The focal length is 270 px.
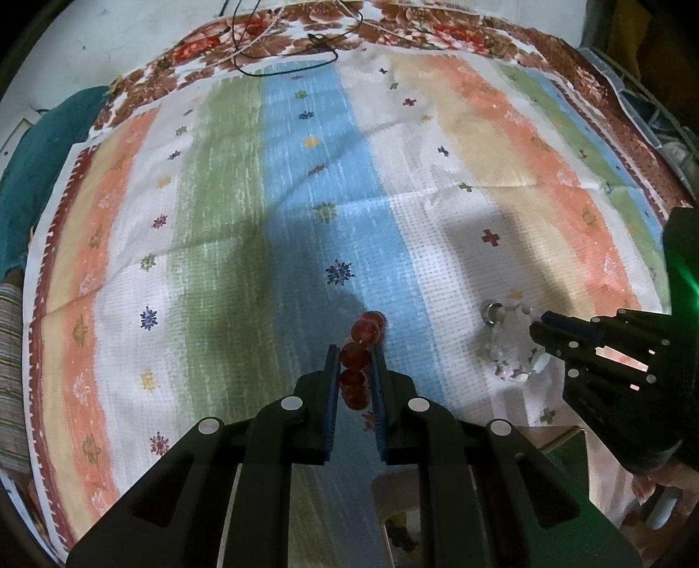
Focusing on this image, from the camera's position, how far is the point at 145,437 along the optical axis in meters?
0.153

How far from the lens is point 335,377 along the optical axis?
3.75 inches

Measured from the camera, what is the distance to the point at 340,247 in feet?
0.727

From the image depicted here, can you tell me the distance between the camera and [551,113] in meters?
0.340

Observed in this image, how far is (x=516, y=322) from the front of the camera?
19.6 centimetres

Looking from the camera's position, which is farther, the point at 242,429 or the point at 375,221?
the point at 375,221

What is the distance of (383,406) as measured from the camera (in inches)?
3.19

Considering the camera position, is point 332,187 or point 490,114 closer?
point 332,187

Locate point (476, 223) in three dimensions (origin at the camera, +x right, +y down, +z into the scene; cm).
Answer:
(11.4, -6.0, 22.7)

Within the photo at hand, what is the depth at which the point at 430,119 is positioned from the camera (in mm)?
284

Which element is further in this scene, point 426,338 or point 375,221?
point 375,221

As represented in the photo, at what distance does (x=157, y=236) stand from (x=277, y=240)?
14.4 centimetres

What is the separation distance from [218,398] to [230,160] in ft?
0.827

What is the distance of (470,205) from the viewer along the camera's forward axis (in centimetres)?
23.5

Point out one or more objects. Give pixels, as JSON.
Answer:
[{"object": "red bead bracelet", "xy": [360, 358]}]

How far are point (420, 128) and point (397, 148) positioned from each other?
0.054 m

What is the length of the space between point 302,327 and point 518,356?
0.176 meters

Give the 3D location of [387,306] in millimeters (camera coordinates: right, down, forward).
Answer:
(26, 14, 204)
